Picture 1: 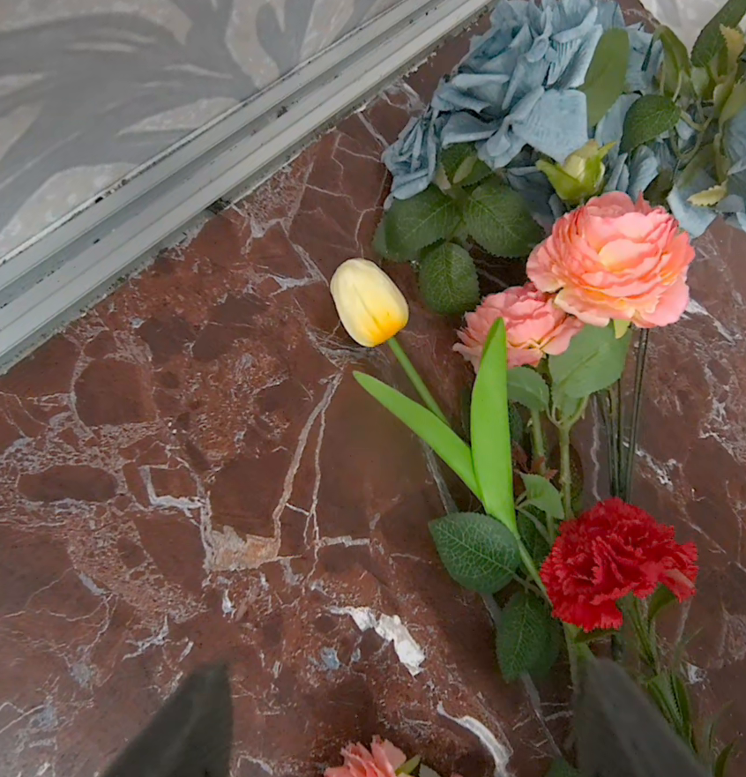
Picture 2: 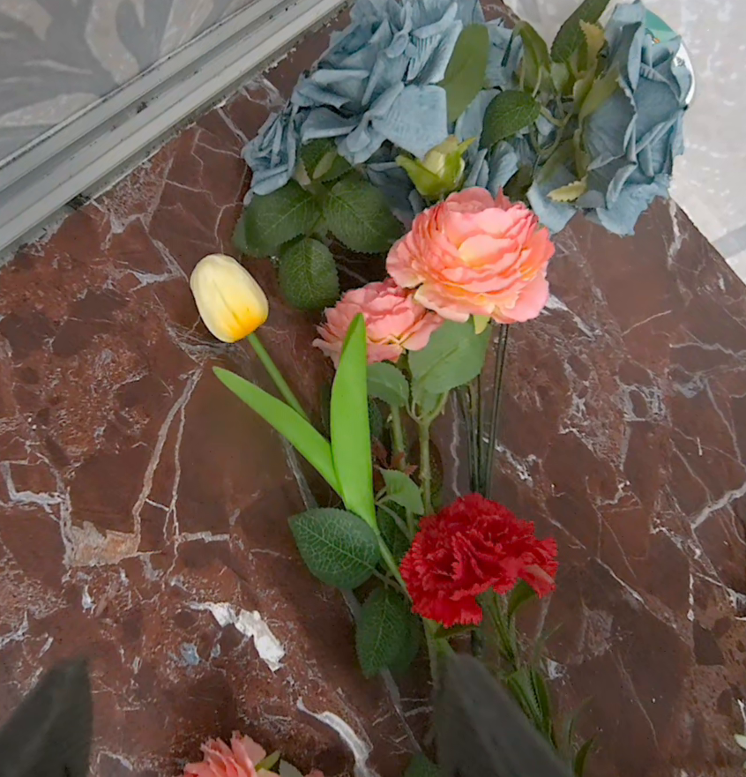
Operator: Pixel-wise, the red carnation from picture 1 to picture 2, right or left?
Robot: left
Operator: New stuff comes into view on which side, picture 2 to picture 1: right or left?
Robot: left
